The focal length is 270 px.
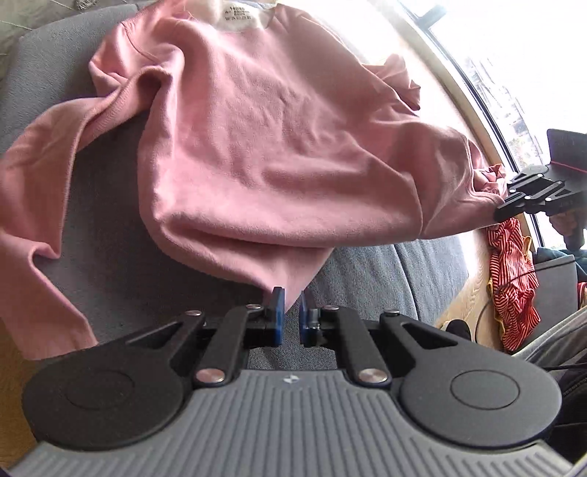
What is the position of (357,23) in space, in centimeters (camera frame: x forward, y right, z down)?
(71.2, 21.5, -70.9)

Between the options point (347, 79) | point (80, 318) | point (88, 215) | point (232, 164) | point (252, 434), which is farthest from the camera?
point (347, 79)

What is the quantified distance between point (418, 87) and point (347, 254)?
30.6cm

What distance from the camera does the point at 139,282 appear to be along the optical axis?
0.180 meters

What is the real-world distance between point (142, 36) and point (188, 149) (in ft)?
0.529

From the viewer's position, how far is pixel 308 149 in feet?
0.914

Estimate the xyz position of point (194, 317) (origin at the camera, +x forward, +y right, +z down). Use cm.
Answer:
(8.8, -3.5, 3.0)

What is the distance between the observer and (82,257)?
162mm

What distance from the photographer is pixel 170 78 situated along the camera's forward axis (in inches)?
6.71

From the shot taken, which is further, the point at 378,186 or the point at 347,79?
the point at 347,79

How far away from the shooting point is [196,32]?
238 mm

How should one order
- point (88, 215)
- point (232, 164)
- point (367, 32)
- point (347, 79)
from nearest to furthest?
point (88, 215)
point (232, 164)
point (347, 79)
point (367, 32)

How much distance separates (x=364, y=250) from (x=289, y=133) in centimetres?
15.0

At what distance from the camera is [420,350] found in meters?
0.067

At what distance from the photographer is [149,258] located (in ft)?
0.618

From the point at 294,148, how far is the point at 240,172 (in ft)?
0.226

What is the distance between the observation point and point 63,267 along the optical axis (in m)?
0.152

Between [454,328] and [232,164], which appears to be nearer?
[232,164]

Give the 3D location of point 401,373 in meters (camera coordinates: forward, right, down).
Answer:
(0.068, 0.031, 0.041)

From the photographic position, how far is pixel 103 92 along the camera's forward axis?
0.160 meters

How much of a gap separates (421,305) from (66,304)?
377mm

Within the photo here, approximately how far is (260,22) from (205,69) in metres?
0.158
